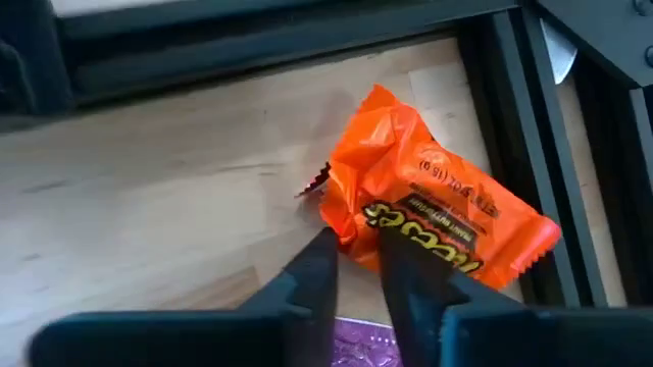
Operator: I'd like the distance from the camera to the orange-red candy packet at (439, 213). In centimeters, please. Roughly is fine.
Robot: 10
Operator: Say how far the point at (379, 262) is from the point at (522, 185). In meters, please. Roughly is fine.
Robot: 0.07
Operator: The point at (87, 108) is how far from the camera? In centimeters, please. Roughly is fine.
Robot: 10
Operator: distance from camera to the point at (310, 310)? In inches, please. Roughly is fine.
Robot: 2
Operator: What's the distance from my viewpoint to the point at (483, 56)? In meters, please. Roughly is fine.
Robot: 0.13
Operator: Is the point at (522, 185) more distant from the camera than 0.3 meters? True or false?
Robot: false
